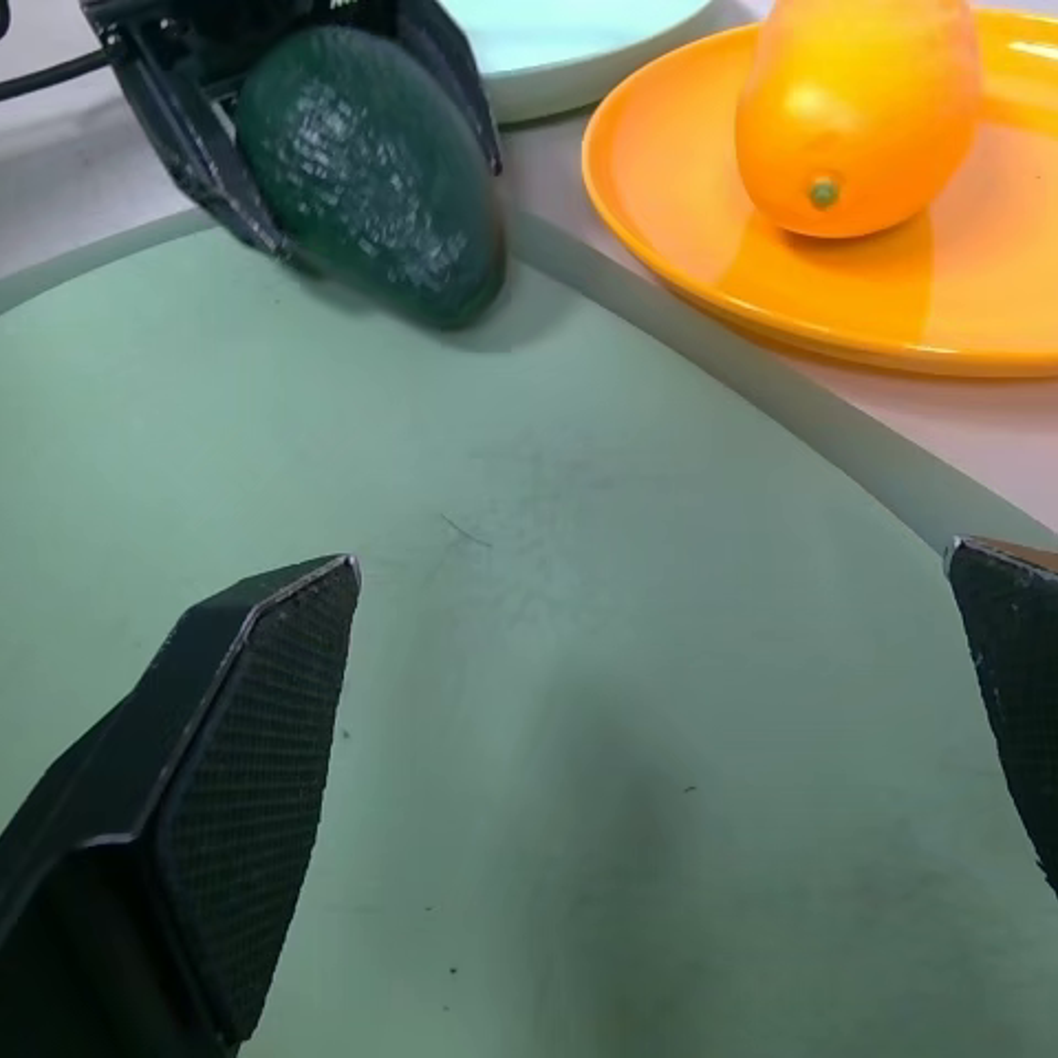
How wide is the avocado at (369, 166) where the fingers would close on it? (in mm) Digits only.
51
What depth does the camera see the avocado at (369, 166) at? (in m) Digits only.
0.205
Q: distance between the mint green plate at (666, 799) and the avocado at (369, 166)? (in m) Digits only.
0.158
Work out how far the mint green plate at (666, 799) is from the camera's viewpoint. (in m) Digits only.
0.138
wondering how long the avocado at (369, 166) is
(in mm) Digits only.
83
